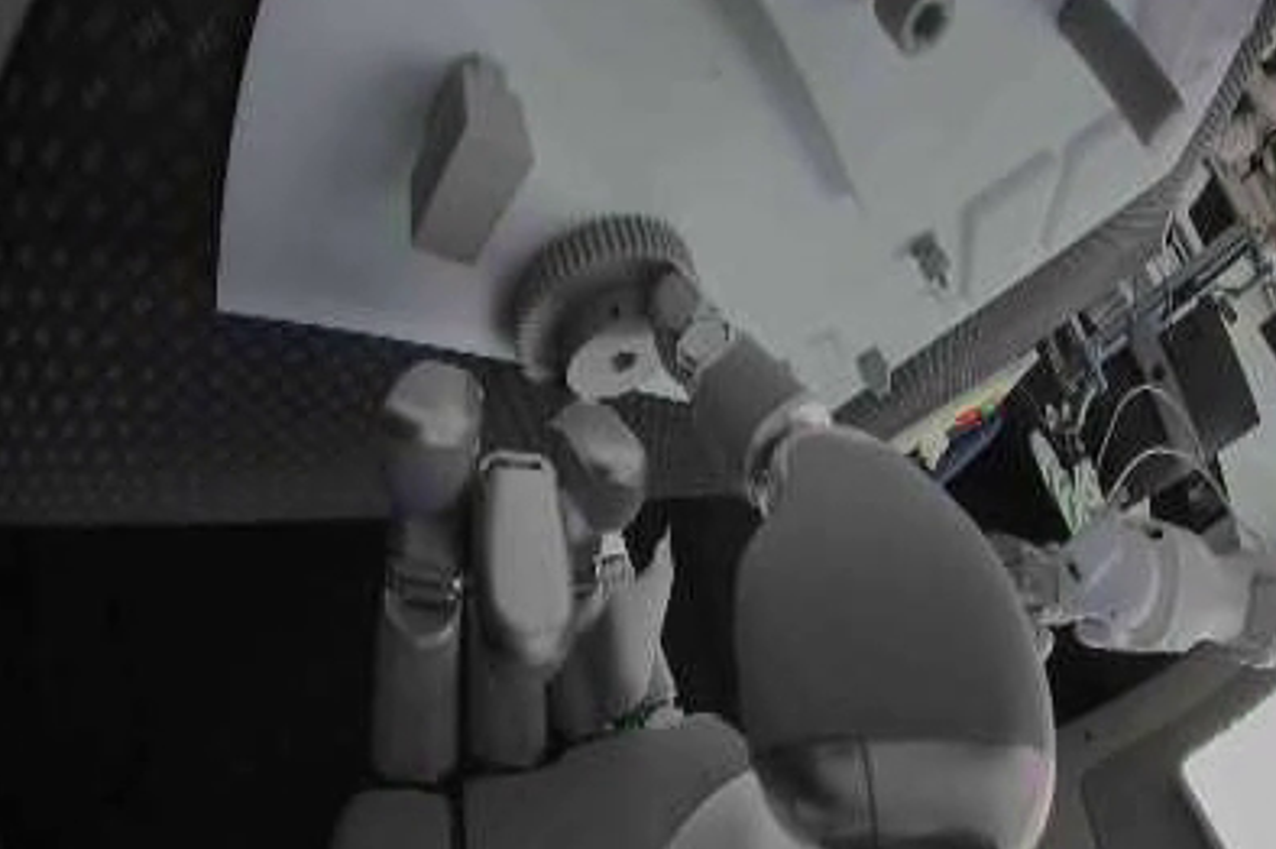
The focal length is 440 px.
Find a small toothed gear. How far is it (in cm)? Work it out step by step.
Position in the image: (597, 277)
Edges: (513, 331), (687, 252)
Span in pixels = √((687 − 513)² + (331 − 252)²) = 191 px
Actual span ≈ 5.3 cm
Distance from the camera = focal length × actual span ÷ span in pixels = 440 × 5.3 ÷ 191 = 12.2 cm
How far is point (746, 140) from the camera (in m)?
0.102
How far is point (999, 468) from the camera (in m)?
2.247
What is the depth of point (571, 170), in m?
0.092
